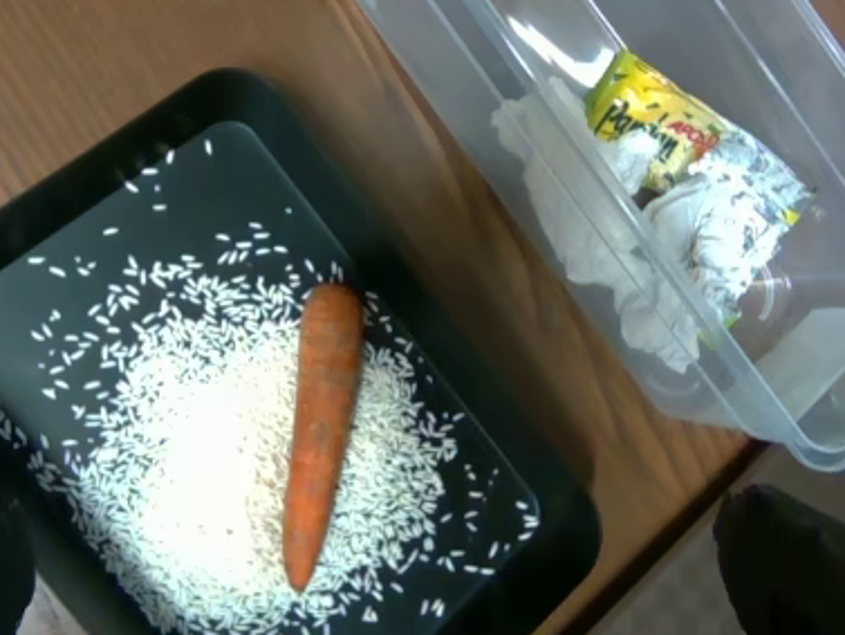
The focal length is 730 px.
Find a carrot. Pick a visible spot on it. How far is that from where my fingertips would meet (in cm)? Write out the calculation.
Where the fingertips would meet: at (363, 529), depth ≈ 9.5 cm
Carrot: at (328, 378), depth ≈ 31.1 cm
Forward = object depth - fingertip depth = 31.1 - 9.5 = 21.6 cm
Right of the fingertips ≈ -1.7 cm
Down from the fingertips ≈ 1.2 cm
Distance = √(forward² + right² + down²) = √(21.6² + (-1.7)² + 1.2²) = 21.7 cm
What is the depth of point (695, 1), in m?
0.34
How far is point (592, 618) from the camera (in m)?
0.35
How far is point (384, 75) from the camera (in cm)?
36.2
